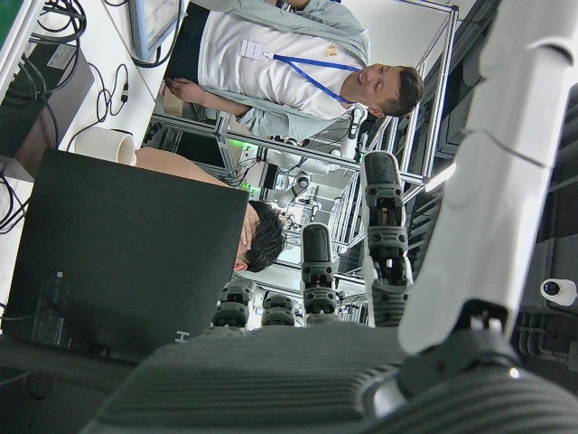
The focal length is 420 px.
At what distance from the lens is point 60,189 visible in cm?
61.3

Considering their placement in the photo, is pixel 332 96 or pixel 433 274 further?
pixel 332 96

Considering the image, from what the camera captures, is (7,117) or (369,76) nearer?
(7,117)

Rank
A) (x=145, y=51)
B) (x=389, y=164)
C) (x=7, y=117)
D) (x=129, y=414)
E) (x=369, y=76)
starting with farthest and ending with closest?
1. (x=369, y=76)
2. (x=145, y=51)
3. (x=7, y=117)
4. (x=389, y=164)
5. (x=129, y=414)

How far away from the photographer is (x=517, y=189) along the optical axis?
0.248 feet

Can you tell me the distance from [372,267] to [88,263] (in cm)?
54.8

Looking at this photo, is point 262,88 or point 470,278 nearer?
point 470,278

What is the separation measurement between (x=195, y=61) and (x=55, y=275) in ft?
3.88

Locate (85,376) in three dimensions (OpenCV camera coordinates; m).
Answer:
(-0.265, 0.202, 0.541)

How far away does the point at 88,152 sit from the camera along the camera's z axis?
900mm

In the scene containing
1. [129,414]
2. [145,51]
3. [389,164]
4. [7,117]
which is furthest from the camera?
[145,51]

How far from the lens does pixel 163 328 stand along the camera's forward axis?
24.12 inches

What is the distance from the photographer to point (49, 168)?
61.5cm

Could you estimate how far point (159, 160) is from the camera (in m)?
1.08

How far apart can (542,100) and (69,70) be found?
2.442 feet

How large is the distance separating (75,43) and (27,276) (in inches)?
15.80

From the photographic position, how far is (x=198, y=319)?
614mm

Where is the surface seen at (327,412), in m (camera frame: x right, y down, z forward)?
(0.006, 0.032, 0.070)

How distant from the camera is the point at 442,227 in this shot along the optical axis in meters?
0.08

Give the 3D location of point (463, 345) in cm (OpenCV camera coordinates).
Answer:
(2.9, 2.1, 7.0)

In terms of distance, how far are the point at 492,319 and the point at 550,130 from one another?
36 millimetres

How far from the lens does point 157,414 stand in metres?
0.07

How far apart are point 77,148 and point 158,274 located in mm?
435
